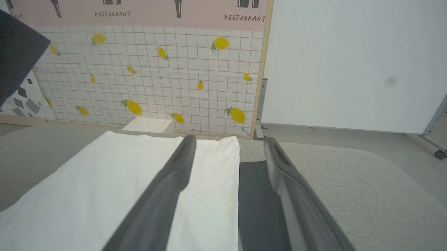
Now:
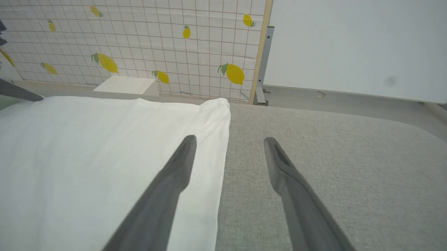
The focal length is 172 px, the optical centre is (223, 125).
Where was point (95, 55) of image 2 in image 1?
[125, 101]
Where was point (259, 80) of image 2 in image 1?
[257, 119]
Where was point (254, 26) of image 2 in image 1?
[252, 80]
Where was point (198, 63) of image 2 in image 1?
[208, 107]
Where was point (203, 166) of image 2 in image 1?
[227, 175]
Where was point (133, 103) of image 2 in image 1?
[176, 140]
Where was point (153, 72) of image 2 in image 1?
[171, 114]
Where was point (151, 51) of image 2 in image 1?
[170, 98]
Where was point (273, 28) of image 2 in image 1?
[266, 79]
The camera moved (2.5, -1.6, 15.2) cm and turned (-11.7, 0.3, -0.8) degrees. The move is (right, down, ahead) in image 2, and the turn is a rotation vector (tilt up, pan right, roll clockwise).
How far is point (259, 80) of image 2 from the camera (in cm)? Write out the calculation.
Match in image 1: (257, 119)
Lens distortion: small
Corrected for the turn = (257, 119) rotated by (11.7, -0.3, 0.8) degrees = (257, 84)
Parallax in y = 84 - 80 = 4 px, too small to triangulate
Depth ~ 92.0 cm
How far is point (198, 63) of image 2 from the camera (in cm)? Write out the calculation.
Match in image 1: (208, 107)
Lens distortion: small
Corrected for the turn = (208, 107) rotated by (11.7, -0.3, 0.8) degrees = (207, 70)
Parallax in x = 207 - 198 = 9 px, too small to triangulate
Depth ~ 74.8 cm
